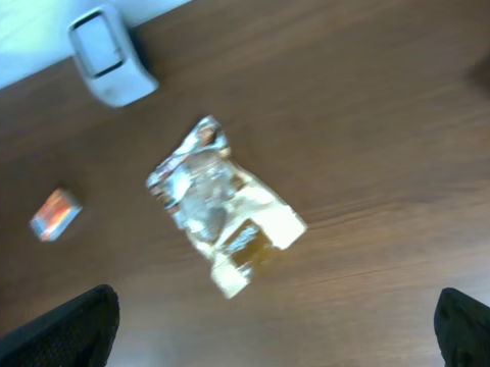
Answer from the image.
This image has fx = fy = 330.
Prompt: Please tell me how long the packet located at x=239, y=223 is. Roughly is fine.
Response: 219 mm

